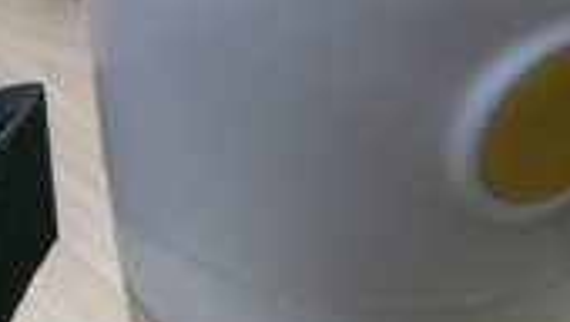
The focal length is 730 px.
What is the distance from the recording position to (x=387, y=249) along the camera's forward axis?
0.065m

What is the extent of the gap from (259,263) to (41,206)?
0.043 meters

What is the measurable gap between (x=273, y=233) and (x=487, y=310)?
0.077 feet

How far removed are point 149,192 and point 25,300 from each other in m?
0.148

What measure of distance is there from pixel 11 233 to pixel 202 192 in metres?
0.032

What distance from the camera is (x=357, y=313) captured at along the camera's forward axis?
6.6 cm

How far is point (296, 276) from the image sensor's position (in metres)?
0.063

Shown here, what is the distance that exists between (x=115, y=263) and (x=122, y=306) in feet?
0.056

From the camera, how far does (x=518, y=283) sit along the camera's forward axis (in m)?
0.066

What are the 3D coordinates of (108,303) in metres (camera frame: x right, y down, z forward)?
(-0.048, 0.038, 0.203)

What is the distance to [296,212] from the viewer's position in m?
0.064

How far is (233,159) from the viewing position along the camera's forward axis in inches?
2.45

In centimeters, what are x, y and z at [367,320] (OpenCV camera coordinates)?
(0.7, 1.4, 6.8)

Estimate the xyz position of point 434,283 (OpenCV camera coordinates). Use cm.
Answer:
(1.3, 1.1, 6.8)

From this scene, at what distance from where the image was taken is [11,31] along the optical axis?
0.333m

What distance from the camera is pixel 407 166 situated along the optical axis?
60 mm

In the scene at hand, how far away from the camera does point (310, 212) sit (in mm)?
63
